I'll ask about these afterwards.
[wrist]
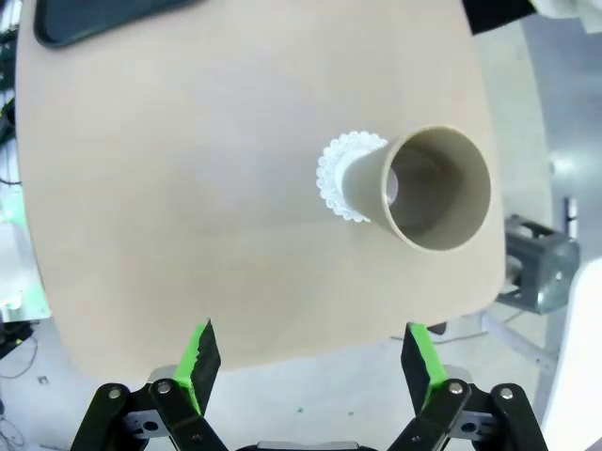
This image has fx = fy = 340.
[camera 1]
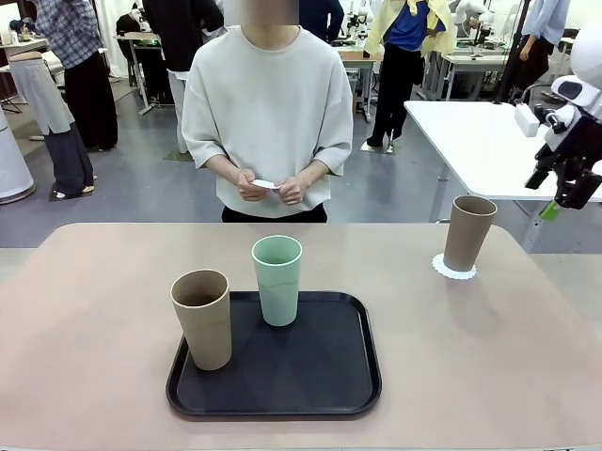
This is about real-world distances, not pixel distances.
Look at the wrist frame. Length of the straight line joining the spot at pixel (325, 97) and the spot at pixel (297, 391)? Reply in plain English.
roughly 127.7 cm
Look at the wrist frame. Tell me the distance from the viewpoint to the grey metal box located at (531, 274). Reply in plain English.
102.7 cm, roughly.
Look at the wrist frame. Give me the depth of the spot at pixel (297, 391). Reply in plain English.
Its depth is about 133.8 cm.
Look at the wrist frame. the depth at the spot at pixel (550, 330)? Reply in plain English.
It's 151.3 cm away.
